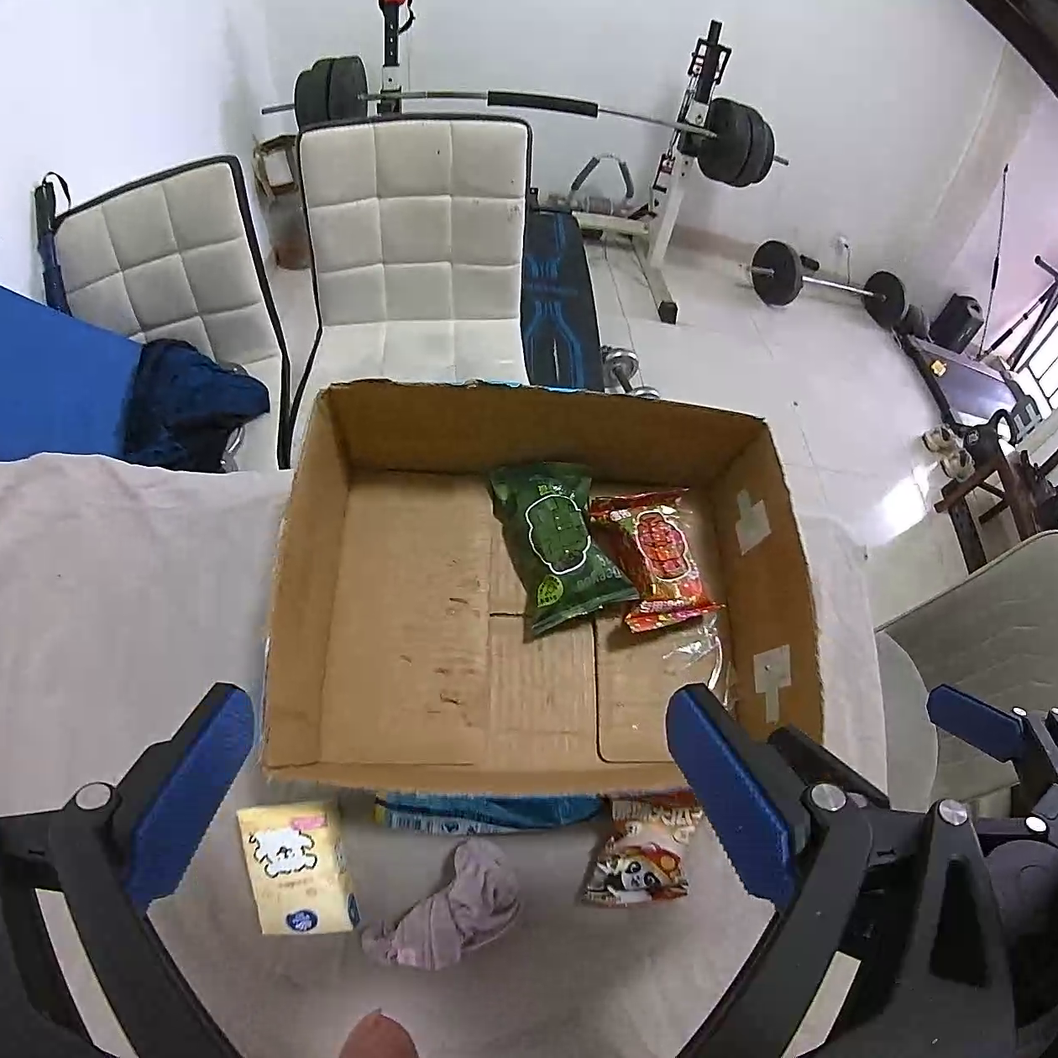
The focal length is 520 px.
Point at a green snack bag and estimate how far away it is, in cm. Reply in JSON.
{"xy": [558, 545], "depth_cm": 36.2}
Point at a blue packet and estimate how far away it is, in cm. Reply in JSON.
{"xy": [479, 809], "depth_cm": 30.9}
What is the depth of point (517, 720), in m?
0.34
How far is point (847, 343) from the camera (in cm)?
163.1
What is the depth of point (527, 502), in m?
0.38
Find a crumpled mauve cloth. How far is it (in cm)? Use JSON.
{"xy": [453, 907], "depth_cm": 26.5}
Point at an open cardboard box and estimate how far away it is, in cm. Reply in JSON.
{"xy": [294, 570], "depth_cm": 30.0}
